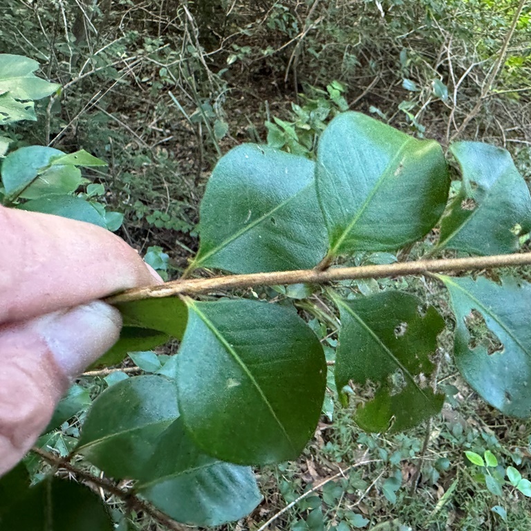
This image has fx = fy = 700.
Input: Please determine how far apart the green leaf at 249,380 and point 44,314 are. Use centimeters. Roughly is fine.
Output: 5 cm
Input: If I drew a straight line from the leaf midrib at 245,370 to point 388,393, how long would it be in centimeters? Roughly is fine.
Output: 3 cm
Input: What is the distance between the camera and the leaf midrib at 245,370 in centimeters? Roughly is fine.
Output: 15 cm
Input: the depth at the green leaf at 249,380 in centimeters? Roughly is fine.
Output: 14 cm
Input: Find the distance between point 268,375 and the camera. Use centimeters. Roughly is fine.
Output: 15 cm
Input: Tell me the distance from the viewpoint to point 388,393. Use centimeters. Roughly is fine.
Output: 16 cm
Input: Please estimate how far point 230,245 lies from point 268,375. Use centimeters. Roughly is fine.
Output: 3 cm
